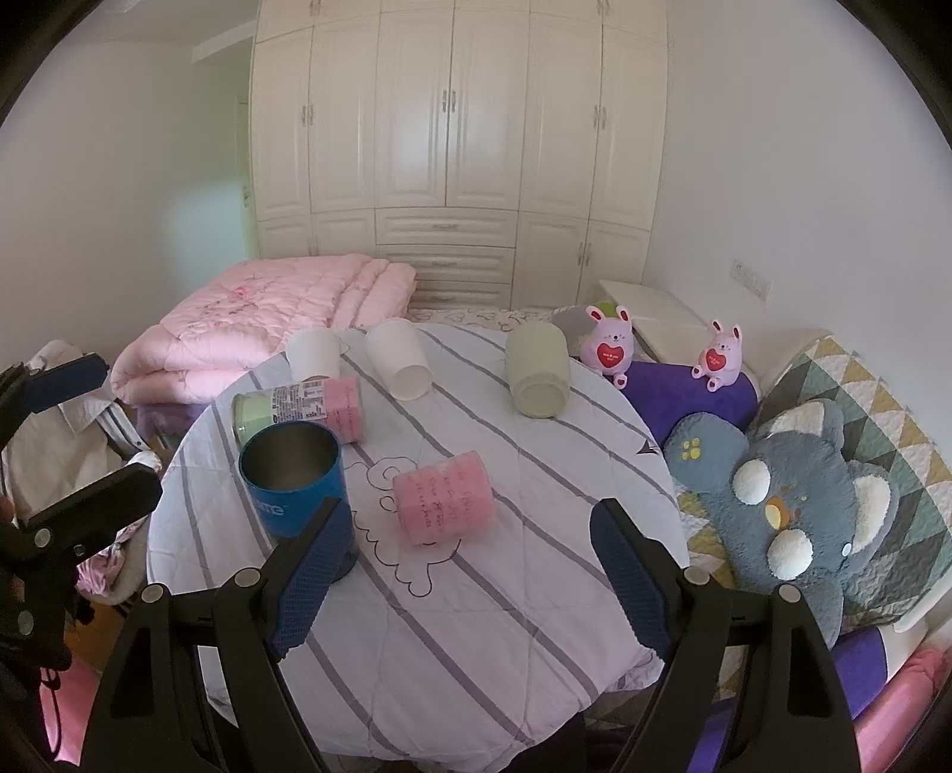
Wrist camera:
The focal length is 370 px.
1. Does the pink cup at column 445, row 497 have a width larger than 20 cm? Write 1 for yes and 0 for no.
0
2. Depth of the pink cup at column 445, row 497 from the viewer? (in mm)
248 mm
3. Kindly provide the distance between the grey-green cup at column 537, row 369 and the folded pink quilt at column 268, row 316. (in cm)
96.1 cm
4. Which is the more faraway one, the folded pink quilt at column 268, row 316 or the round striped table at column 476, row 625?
the folded pink quilt
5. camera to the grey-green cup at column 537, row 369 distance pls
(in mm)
374 mm
